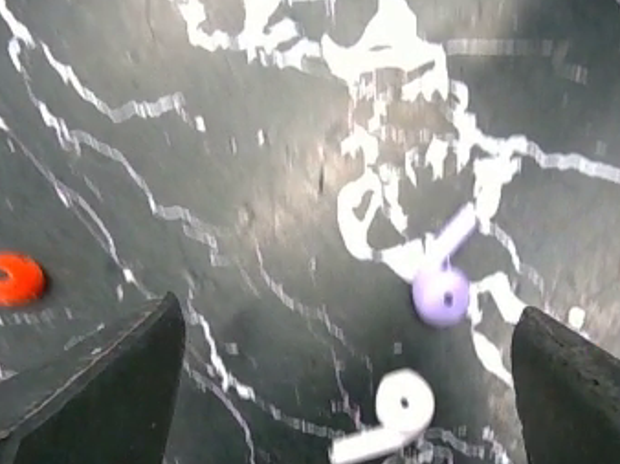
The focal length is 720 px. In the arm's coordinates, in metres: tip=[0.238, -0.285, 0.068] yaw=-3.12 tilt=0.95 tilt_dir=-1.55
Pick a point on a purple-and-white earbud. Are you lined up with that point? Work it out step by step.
Purple-and-white earbud: pixel (441, 285)
Going straight down, the gripper lands at: (345, 312)
Gap right in the picture ≈ 0.026 m
Gap up in the picture ≈ 0.008 m
Picture right, in the arm's axes = (cos(yaw), sin(yaw)) = (cos(-3.12), sin(-3.12)) = (-1.000, -0.022)
Picture up, in the arm's axes = (-sin(yaw), cos(yaw)) = (0.022, -1.000)
Move = gap right × picture right + gap up × picture up = 0.026 × (-1.000, -0.022) + 0.008 × (0.022, -1.000) = (-0.026, -0.009) m
Target = tip + move = (0.238, -0.285) + (-0.026, -0.009) = (0.212, -0.294) m
Distance to move = √((-0.026)² + (-0.009)²) = 0.028 m
Lined up (within 0.02 m)? 0.028 ≥ 0.02, so no
